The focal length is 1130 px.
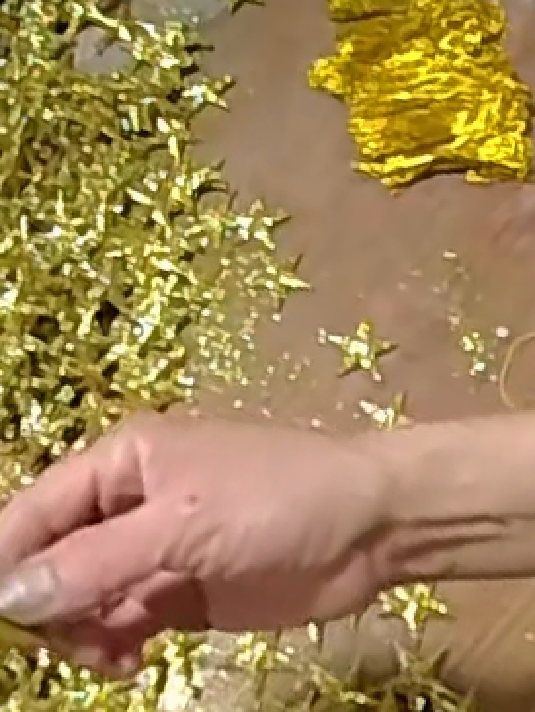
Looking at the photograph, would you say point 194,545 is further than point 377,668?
No

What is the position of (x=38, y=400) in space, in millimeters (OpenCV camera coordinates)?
(-113, 21, 569)

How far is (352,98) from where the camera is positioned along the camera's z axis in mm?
669

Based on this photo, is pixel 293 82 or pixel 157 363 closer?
pixel 157 363

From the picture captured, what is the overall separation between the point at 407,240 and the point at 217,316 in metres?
0.115

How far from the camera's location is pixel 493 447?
1.151 feet

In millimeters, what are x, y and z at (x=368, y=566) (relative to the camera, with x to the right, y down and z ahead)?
(30, 61, 345)

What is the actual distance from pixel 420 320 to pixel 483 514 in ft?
0.917

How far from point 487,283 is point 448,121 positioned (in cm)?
10.0

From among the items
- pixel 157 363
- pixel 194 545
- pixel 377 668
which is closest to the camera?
pixel 194 545

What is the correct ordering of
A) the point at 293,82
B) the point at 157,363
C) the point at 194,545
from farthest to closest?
the point at 293,82 → the point at 157,363 → the point at 194,545

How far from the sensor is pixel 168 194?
0.648 m

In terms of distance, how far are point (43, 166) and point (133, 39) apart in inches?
4.75

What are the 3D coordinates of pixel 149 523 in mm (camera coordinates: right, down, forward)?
(-33, 47, 330)

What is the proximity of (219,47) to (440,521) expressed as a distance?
43.1 cm

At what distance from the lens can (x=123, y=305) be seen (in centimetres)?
61.5

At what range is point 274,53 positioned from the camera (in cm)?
69.4

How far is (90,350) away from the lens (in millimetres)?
594

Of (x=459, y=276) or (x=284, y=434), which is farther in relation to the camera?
(x=459, y=276)

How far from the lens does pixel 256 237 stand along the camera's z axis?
64.0 cm

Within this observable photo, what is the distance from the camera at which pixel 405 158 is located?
648 millimetres

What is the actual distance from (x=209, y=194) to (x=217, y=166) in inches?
0.76

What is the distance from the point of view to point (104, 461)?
0.350 meters
